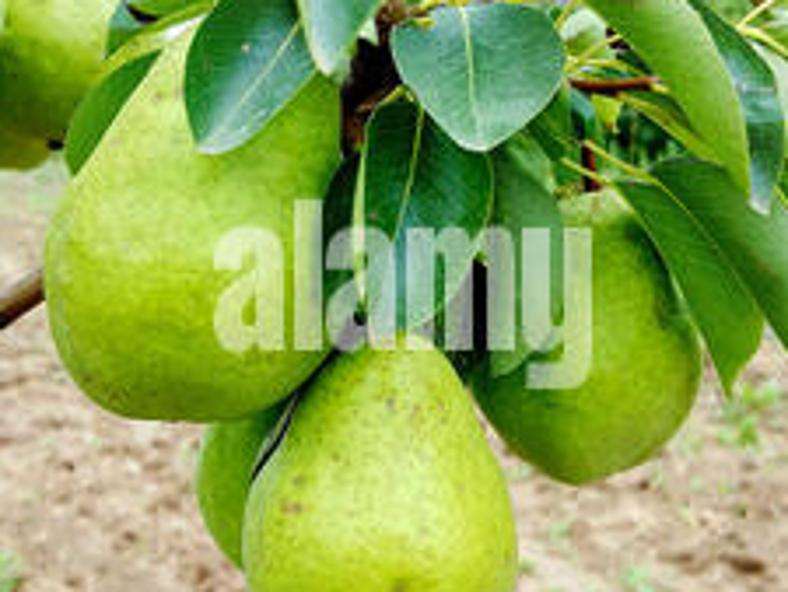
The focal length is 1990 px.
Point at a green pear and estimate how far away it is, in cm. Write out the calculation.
Position in the image: (194, 257)
Edge pixels: (141, 415), (316, 75)
Size in the image = √((316 − 141)² + (415 − 75)²) = 382 px
Real size ≈ 10.1 cm
Depth = focal length × real size / size in the image = 1990 × 10.1 / 382 = 52.6 cm
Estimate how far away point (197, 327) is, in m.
0.520
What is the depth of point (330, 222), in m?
0.546
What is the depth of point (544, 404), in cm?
62.4
